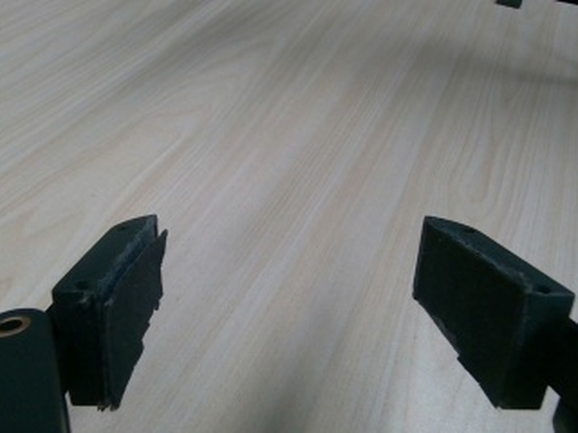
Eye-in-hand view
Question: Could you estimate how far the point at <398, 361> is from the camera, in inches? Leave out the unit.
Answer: 5.9

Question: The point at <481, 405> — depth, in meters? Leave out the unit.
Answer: 0.144

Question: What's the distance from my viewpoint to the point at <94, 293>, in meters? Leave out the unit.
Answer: 0.063

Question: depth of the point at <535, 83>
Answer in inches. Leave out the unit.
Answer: 11.4

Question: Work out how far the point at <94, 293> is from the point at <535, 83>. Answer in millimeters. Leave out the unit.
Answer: 323

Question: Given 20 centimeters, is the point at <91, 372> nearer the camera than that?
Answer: Yes

